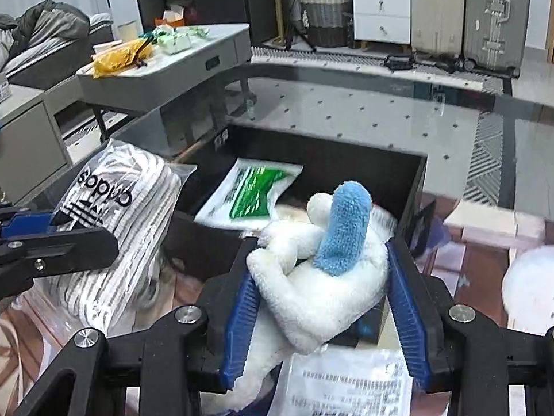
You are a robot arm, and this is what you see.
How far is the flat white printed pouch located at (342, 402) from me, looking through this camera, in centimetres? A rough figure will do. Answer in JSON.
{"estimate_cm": 17}

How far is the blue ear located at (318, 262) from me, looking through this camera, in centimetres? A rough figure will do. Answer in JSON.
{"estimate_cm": 11}

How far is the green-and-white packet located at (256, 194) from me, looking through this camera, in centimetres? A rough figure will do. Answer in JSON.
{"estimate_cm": 28}

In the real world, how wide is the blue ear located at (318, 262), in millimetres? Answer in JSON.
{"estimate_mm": 12}

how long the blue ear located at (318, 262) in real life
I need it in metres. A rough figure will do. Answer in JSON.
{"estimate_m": 0.03}

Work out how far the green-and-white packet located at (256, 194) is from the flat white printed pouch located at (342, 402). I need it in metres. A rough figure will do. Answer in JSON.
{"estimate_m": 0.17}

